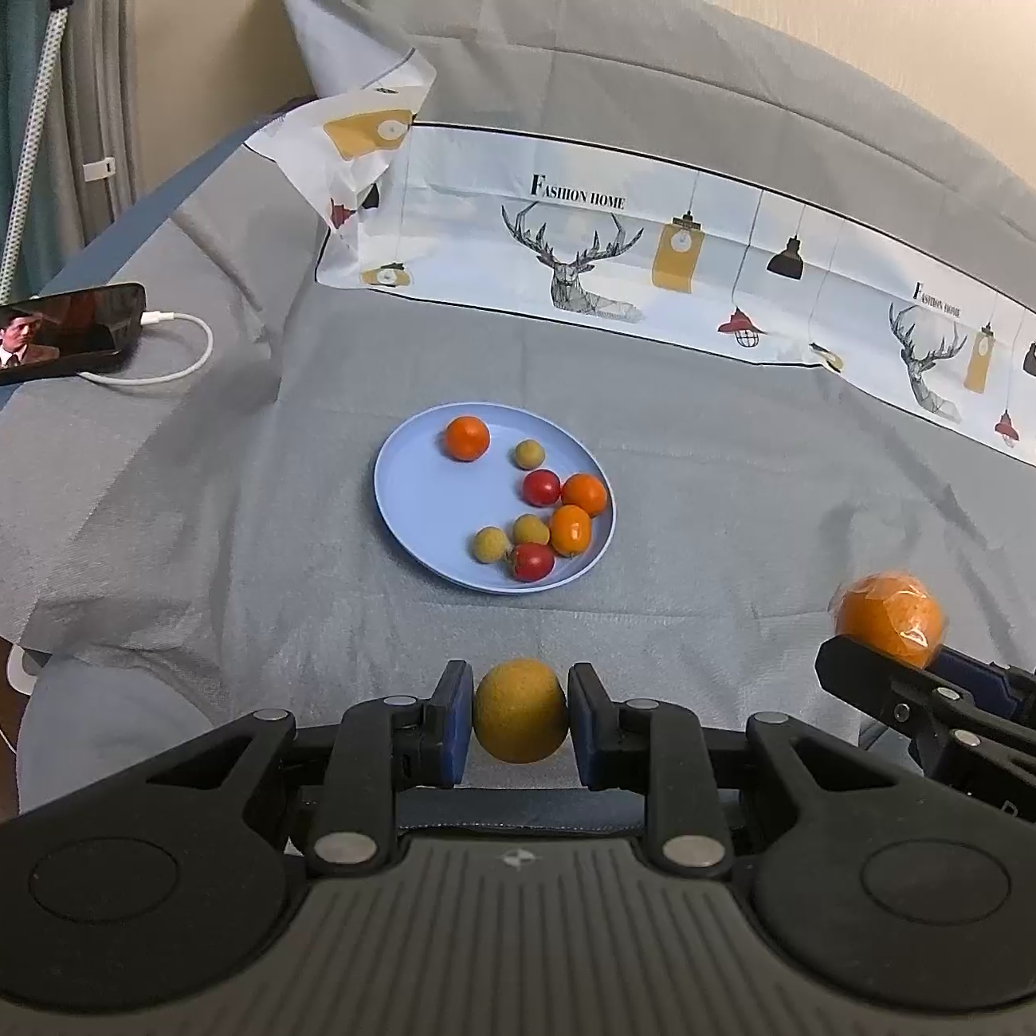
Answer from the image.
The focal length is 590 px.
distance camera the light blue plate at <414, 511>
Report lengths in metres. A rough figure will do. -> 0.45 m
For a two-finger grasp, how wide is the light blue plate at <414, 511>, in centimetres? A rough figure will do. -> 19 cm
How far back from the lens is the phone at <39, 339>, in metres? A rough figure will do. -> 0.26 m
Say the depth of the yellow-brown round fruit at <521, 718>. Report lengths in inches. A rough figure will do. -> 5 in
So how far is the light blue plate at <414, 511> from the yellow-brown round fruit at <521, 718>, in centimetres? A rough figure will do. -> 34 cm
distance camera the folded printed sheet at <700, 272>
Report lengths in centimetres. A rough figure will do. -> 75 cm
